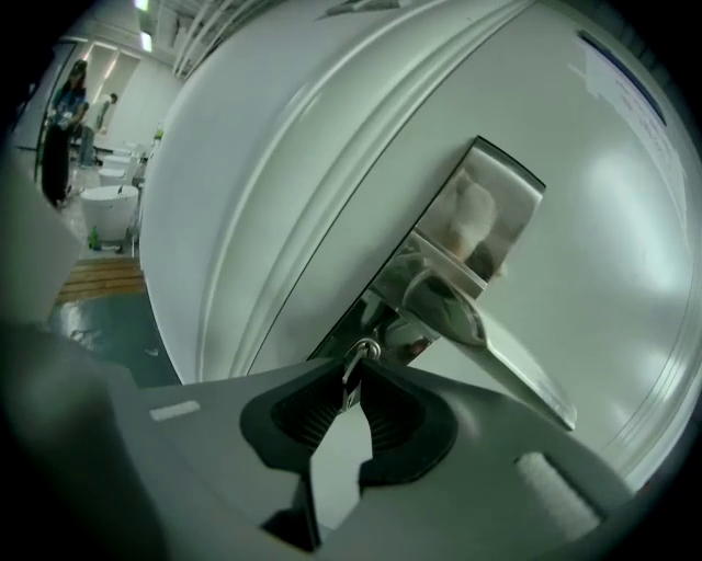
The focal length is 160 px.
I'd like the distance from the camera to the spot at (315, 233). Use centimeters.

About 13.4 centimeters.

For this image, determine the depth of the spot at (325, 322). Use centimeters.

Close to 14.0 centimeters.

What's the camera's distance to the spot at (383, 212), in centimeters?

Depth: 11.5 centimeters.

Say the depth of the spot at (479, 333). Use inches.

Estimated at 3.9 inches.

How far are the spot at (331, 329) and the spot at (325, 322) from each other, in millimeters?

About 8 millimeters, straight-line.

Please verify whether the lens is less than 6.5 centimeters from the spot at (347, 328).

No

